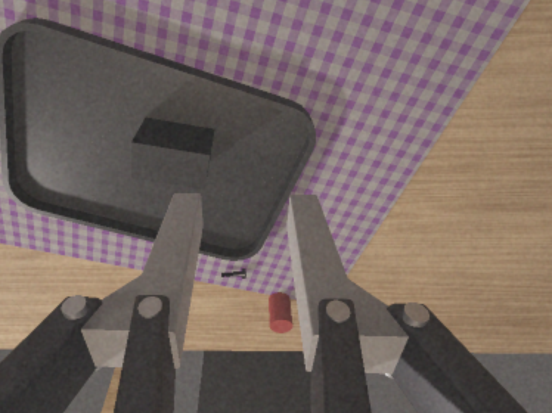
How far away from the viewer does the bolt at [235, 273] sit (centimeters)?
about 35.1 centimeters
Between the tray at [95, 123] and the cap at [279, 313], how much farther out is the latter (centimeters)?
about 12.1 centimeters
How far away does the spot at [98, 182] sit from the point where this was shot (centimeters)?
about 27.5 centimeters
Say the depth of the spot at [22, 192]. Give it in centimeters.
about 27.5 centimeters
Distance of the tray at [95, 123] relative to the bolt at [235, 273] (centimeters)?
about 18.8 centimeters
